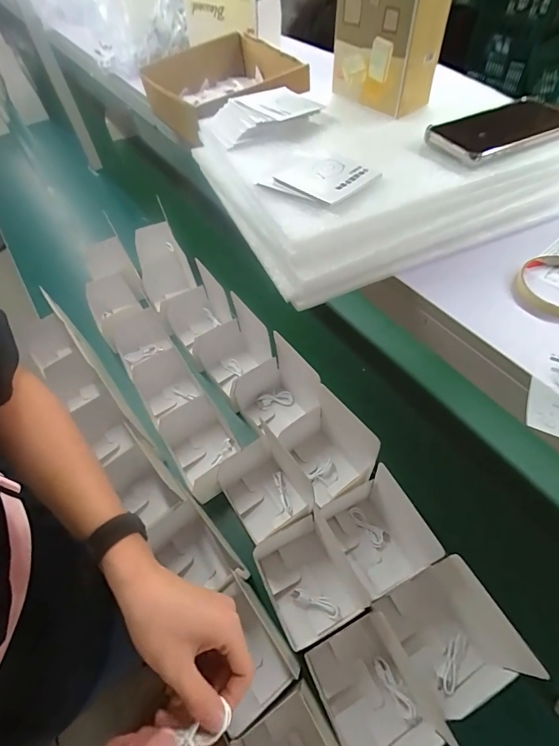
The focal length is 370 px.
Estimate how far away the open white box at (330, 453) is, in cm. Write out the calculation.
Edge pixels: (297, 420), (361, 483)
Actual size ≈ 16.1 cm
Apparent size = √((361 − 297)² + (483 − 420)²) = 90 px
Distance from the camera = focal length × actual size / apparent size = 370 × 16.1 / 90 = 66.2 cm
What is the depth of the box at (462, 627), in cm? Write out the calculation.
Edge pixels: (419, 573), (495, 694)
Actual size ≈ 19.2 cm
Apparent size = √((495 − 419)² + (694 − 573)²) = 143 px
Distance from the camera = focal length × actual size / apparent size = 370 × 19.2 / 143 = 49.7 cm
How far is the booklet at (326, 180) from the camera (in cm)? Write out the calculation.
Edge pixels: (257, 185), (380, 173)
Actual size ≈ 12.7 cm
Apparent size = √((380 − 257)² + (185 − 173)²) = 124 px
Distance from the camera = focal length × actual size / apparent size = 370 × 12.7 / 124 = 37.9 cm
